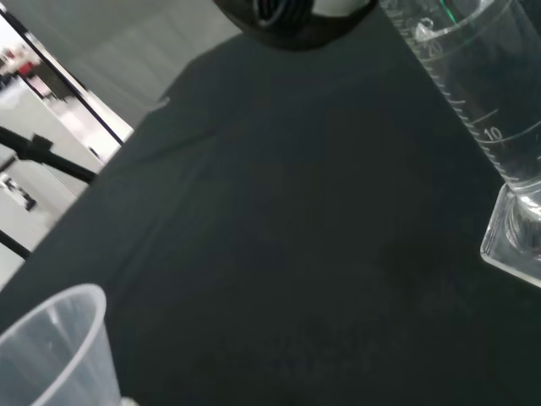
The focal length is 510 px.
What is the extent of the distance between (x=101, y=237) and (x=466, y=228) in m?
0.39

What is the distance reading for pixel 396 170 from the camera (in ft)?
1.13

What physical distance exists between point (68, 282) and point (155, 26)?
1440mm

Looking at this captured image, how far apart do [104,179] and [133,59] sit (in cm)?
135.4

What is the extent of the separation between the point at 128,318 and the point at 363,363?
8.48 inches

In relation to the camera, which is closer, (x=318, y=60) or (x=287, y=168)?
(x=287, y=168)

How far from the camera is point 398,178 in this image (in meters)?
0.34

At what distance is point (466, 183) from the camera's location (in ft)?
0.98

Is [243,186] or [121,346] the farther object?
[243,186]

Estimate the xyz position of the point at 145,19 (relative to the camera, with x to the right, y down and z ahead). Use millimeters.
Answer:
(-427, -623, 1752)

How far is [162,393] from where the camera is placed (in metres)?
0.31

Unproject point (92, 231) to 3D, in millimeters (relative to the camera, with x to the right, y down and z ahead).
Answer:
(-200, 31, 576)

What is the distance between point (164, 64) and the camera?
6.188 ft

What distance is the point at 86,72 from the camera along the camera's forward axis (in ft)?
6.69

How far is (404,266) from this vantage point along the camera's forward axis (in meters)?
0.28

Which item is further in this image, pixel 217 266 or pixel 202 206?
pixel 202 206

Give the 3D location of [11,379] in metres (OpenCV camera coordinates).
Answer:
(-0.087, 0.059, 0.174)

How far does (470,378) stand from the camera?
21.5 cm

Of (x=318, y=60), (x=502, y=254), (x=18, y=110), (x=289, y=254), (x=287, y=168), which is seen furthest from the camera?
(x=18, y=110)

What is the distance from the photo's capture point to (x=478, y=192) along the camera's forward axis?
288 mm

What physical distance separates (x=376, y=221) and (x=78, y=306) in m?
0.20

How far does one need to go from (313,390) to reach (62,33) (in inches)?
77.54

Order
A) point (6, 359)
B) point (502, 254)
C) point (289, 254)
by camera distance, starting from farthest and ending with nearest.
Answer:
point (289, 254) → point (502, 254) → point (6, 359)
